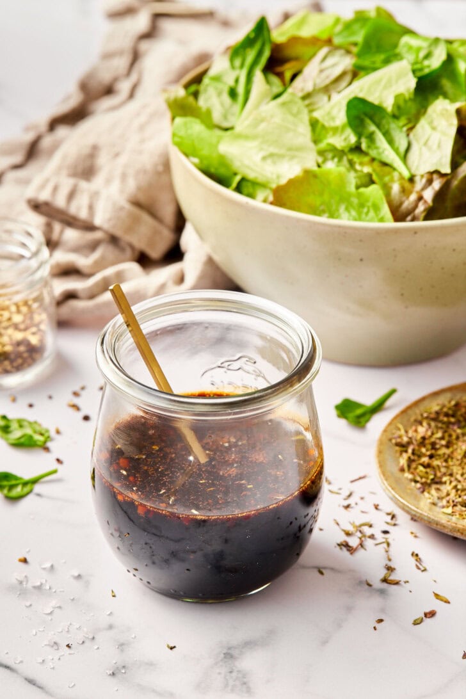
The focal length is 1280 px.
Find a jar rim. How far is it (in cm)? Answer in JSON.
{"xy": [211, 403], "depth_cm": 43.9}
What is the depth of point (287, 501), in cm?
46.2
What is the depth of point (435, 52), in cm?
62.9
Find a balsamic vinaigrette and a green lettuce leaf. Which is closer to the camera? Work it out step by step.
Balsamic vinaigrette: at (210, 504), depth ≈ 45.5 cm
Green lettuce leaf: at (333, 196), depth ≈ 58.5 cm
Compare the depths: 45.5 < 58.5
Answer: balsamic vinaigrette
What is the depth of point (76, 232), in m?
0.730
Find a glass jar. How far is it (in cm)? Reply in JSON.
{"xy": [234, 431], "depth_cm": 45.5}
